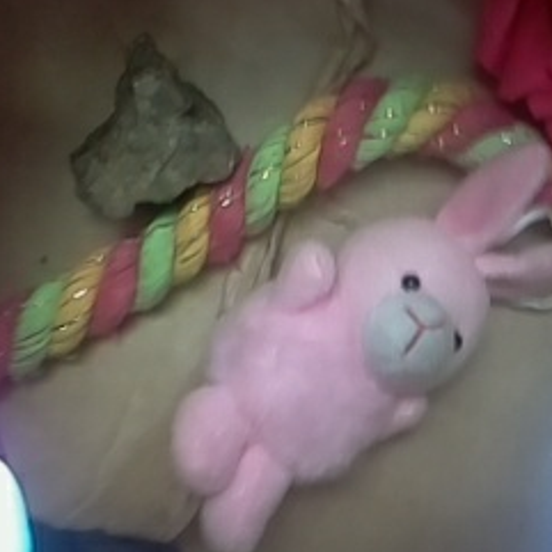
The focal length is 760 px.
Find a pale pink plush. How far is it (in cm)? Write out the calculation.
Position in the image: (328, 365)
Opposite edges: (180, 472), (538, 194)
Span in the image = √((538 − 180)² + (472 − 194)²) = 453 px
Physical span ≈ 9.6 cm
Distance from the camera = focal length × physical span ÷ span in the image = 760 × 9.6 ÷ 453 = 16.1 cm
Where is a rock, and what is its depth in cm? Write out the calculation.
Position in the image: (166, 143)
Opposite edges: (89, 202), (199, 92)
Span in the image = √((199 − 89)² + (202 − 92)²) = 156 px
Physical span ≈ 3.4 cm
Distance from the camera = focal length × physical span ÷ span in the image = 760 × 3.4 ÷ 156 = 16.6 cm
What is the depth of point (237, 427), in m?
0.155
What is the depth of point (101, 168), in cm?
16.6
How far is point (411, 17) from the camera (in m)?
0.191
